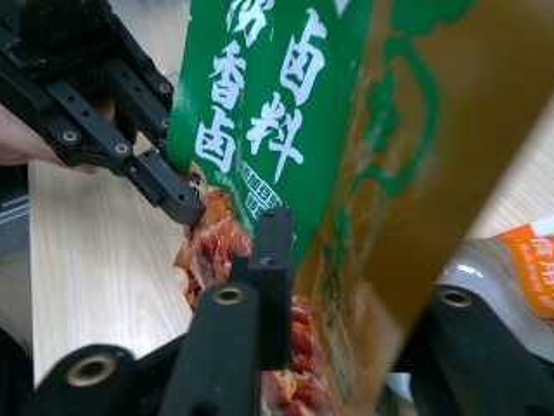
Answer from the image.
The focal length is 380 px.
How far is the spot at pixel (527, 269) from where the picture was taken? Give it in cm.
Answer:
Approx. 19.4 cm.
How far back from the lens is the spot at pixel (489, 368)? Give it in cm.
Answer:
Approx. 5.3 cm.
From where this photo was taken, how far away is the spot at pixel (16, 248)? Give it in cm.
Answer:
Approx. 110.1 cm.
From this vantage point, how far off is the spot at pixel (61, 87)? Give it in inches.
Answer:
Approx. 7.2 in.
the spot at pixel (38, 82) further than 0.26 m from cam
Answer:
No.
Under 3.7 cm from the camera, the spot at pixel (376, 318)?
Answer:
No.
